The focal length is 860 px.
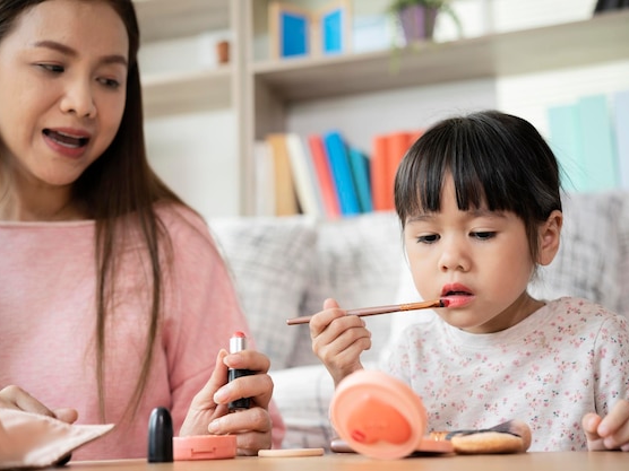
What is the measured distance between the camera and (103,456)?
1.26m

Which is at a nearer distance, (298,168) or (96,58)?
(96,58)

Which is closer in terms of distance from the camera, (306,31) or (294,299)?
(294,299)

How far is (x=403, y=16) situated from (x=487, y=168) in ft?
5.65

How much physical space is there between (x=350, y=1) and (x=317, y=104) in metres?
0.38

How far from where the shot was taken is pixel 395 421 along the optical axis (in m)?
0.65

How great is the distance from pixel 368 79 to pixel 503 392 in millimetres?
1961

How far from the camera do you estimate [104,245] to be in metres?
1.40

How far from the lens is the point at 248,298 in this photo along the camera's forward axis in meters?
2.27

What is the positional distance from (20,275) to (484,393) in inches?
29.3

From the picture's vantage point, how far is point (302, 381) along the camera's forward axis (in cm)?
181

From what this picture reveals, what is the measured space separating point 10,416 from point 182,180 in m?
2.61

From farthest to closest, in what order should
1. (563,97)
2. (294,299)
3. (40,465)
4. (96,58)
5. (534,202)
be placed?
(563,97) → (294,299) → (96,58) → (534,202) → (40,465)

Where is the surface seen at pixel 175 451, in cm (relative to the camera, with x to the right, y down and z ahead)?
(-13, 20, 78)

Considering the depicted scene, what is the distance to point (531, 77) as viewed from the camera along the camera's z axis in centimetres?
287

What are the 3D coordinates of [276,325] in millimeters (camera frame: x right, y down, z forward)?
(-99, 236, 2236)

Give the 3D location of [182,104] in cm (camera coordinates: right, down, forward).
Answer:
(-50, -50, 326)

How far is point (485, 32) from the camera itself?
2899 mm

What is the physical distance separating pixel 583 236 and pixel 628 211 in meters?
0.21

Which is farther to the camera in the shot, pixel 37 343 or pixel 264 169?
pixel 264 169

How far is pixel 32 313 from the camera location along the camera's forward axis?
4.37 ft

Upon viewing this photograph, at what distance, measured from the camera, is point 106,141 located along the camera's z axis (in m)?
1.37

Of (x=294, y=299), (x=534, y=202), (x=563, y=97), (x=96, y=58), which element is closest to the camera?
(x=534, y=202)
